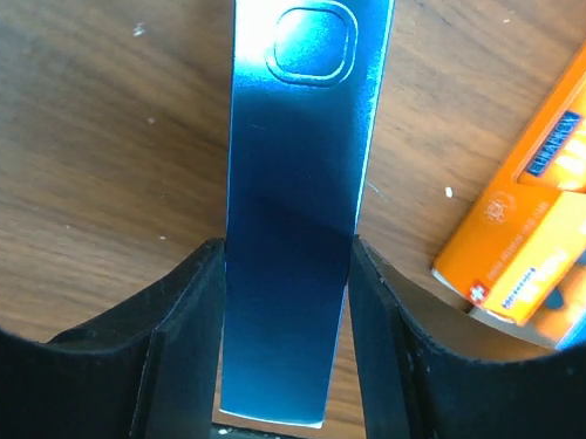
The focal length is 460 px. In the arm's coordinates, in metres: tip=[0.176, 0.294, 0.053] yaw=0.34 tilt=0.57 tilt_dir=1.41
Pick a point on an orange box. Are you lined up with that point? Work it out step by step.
Orange box: pixel (585, 151)
Going straight down, the gripper lands at: (287, 249)
Gap right in the picture ≈ 0.139 m
Gap up in the picture ≈ 0.016 m
Picture right, in the arm's axes = (cos(yaw), sin(yaw)) = (cos(0.34), sin(0.34)) = (0.943, 0.333)
Picture up, in the arm's axes = (-sin(yaw), cos(yaw)) = (-0.333, 0.943)
Move = gap right · picture right + gap up · picture up = 0.139 · (0.943, 0.333) + 0.016 · (-0.333, 0.943) = (0.126, 0.061) m
Target = tip + move = (0.176, 0.294) + (0.126, 0.061) = (0.302, 0.355) m
Length of the move = √(0.126² + 0.061²) = 0.140 m
Lined up (within 0.02 m)? 0.140 ≥ 0.02, so no
